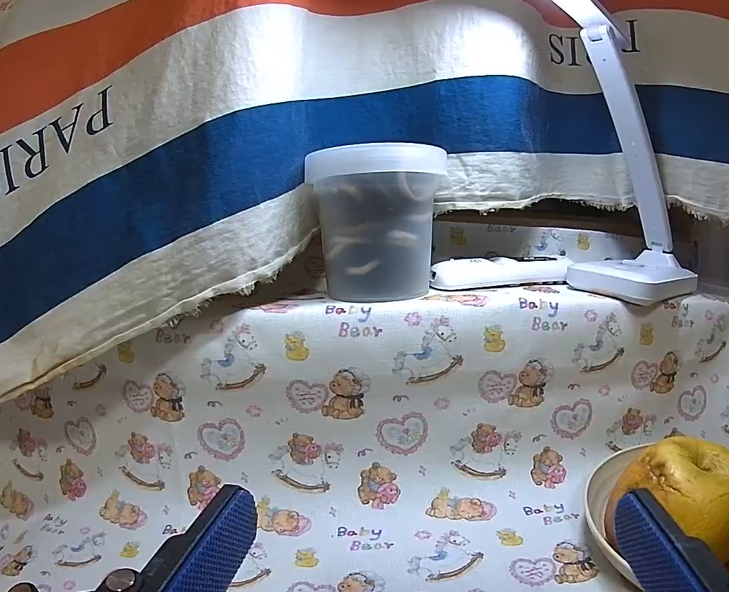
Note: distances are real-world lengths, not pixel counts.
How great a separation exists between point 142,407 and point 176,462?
0.159 ft

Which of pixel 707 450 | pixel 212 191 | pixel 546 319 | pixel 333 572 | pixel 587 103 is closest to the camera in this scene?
pixel 707 450

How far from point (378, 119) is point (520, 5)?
0.526 feet

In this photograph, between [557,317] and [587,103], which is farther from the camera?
[587,103]

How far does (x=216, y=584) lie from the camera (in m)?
0.073

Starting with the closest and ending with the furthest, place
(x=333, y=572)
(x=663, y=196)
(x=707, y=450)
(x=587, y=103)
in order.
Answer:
(x=707, y=450) < (x=333, y=572) < (x=663, y=196) < (x=587, y=103)

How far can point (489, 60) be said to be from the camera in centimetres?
29.3

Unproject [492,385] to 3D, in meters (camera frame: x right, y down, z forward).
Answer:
(0.090, 0.062, 0.285)

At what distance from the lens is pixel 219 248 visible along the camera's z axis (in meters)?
0.257

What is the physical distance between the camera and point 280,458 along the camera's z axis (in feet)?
0.946

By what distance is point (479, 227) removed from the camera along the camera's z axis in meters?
0.396

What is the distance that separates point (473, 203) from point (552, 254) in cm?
12.1

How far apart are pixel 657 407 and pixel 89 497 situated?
49.2cm

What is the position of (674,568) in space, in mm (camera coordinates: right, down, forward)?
(58, 51, 53)

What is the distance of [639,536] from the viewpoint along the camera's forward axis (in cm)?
6.9

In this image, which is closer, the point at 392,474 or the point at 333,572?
the point at 333,572

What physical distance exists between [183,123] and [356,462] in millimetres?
261

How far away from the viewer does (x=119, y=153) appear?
0.237 meters

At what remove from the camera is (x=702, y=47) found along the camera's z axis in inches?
9.05

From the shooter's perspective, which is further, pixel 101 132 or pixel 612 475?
pixel 612 475

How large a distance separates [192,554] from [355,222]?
0.792 ft

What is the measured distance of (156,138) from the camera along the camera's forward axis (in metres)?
0.239

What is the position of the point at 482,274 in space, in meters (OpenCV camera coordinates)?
(0.092, -0.018, 0.327)
